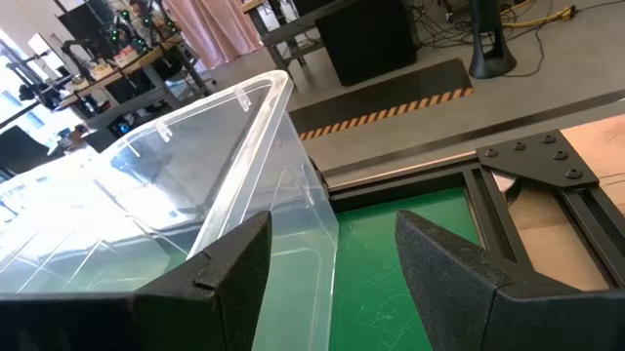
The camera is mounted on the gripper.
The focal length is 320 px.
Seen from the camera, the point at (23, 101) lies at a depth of 3.4 metres.
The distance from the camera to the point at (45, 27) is 3.4 metres.
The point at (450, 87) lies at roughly 1.9 metres from the camera.
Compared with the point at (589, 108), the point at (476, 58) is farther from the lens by 0.6 metres.
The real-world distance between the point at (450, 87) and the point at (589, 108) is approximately 0.7 metres.
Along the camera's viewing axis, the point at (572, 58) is 1.6 metres out.
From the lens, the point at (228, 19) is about 4.1 metres away.
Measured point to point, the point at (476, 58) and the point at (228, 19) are 3.2 metres apart.
